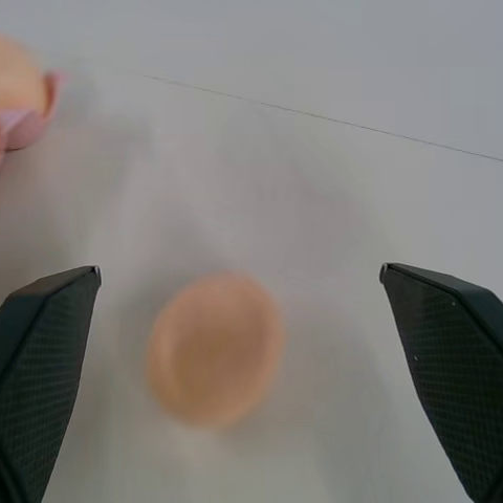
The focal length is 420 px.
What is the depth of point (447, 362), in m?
0.074
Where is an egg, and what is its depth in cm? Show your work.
Pixel: (214, 351)
Endpoints: (153, 327), (276, 368)
Size in the image = sqrt((276 - 153)^2 + (368 - 327)^2) = 130 px
Real size ≈ 4.0 cm
Depth = focal length * real size / size in the image = 420 * 4.0 / 130 = 12.9 cm
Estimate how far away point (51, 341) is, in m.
0.072
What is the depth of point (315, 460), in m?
0.116
